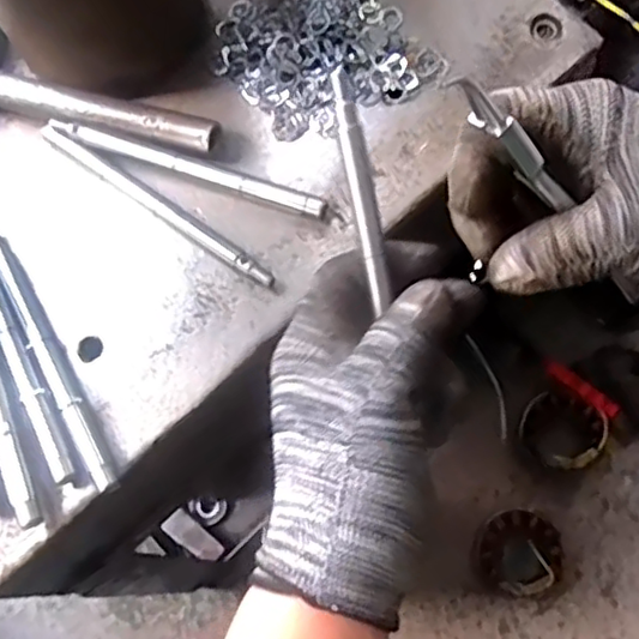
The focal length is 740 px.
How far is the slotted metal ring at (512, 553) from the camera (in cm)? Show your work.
Opposite edges: (473, 553), (562, 553)
Physical span ≈ 9.1 cm
Span in the image = 562 − 473 = 89 px
Depth = focal length × physical span ÷ span in the image = 740 × 9.1 ÷ 89 = 75.7 cm
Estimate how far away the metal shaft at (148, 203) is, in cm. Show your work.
Opposite edges: (43, 127), (274, 285)
Physical span ≈ 15.5 cm
Span in the image = √((274 − 43)² + (285 − 127)²) = 280 px
Depth = focal length × physical span ÷ span in the image = 740 × 15.5 ÷ 280 = 41.0 cm
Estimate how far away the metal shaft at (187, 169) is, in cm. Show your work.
Opposite edges: (48, 121), (326, 210)
Physical span ≈ 16.3 cm
Span in the image = √((326 − 48)² + (210 − 121)²) = 292 px
Depth = focal length × physical span ÷ span in the image = 740 × 16.3 ÷ 292 = 41.3 cm
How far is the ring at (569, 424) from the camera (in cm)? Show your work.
Opposite edges: (524, 410), (602, 454)
Physical span ≈ 9.6 cm
Span in the image = √((602 − 524)² + (454 − 410)²) = 90 px
Depth = focal length × physical span ÷ span in the image = 740 × 9.6 ÷ 90 = 78.9 cm
